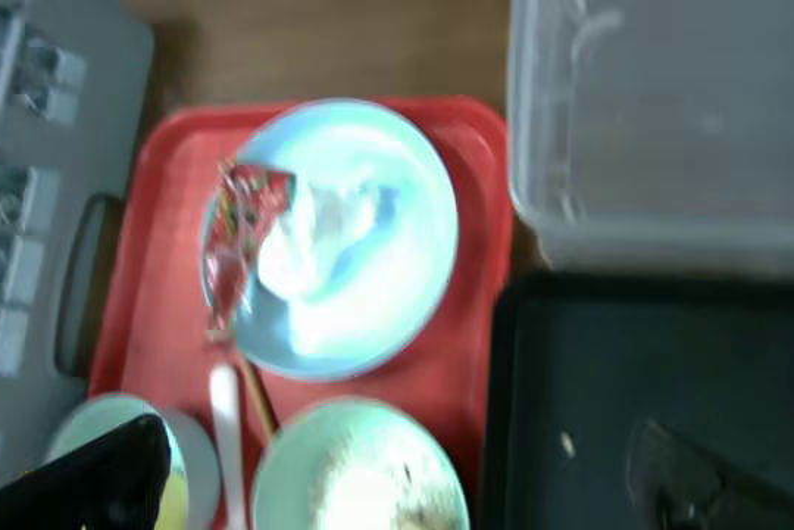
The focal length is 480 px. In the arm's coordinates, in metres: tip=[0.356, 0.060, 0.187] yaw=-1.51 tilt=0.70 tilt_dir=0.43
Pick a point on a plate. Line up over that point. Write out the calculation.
Plate: pixel (388, 280)
Spot straight below the gripper: (487, 397)
Error right in the image: about -0.065 m
Error up in the image: about 0.069 m
Image right, in the arm's axes = (cos(yaw), sin(yaw)) = (cos(-1.51), sin(-1.51)) = (0.061, -0.998)
Image up, in the arm's axes = (-sin(yaw), cos(yaw)) = (0.998, 0.061)
Move = error right * image right + error up * image up = -0.065 * (0.061, -0.998) + 0.069 * (0.998, 0.061) = (0.065, 0.069) m
Target = tip + move = (0.356, 0.060) + (0.065, 0.069) = (0.421, 0.129) m
Length of the move = sqrt(0.065^2 + 0.069^2) = 0.095 m
Already lined up (within 0.02 m)? 0.095 >= 0.02, so no
